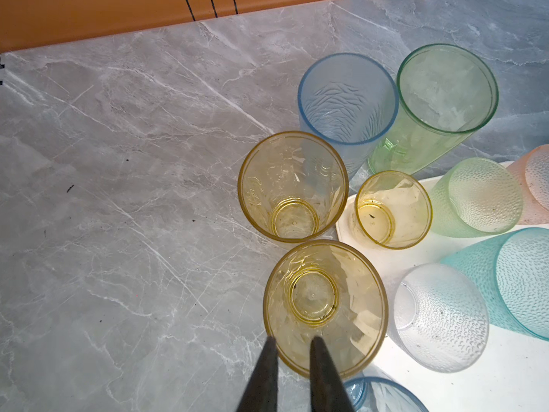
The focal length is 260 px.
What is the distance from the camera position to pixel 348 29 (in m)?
0.398

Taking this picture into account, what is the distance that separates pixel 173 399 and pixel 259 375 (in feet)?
0.932

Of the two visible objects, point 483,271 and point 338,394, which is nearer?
point 338,394

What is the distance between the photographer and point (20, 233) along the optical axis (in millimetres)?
356

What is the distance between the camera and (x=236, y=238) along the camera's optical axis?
33.0cm

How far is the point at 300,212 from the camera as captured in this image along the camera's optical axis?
0.326 metres

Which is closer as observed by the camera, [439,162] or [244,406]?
[244,406]

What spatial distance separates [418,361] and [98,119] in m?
0.472

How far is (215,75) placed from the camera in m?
0.395

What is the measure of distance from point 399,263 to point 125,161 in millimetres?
380

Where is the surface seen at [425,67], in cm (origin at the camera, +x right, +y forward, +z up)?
(13.7, 22.3, 11.8)

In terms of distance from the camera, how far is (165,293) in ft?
1.050

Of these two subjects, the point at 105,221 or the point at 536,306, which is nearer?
the point at 536,306

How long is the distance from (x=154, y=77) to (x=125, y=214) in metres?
0.198

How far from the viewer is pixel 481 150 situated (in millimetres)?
330

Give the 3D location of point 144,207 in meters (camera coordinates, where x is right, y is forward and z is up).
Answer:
(-0.167, 0.351, -0.001)

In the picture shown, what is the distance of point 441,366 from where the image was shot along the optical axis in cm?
18.6

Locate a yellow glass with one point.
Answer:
(324, 298)
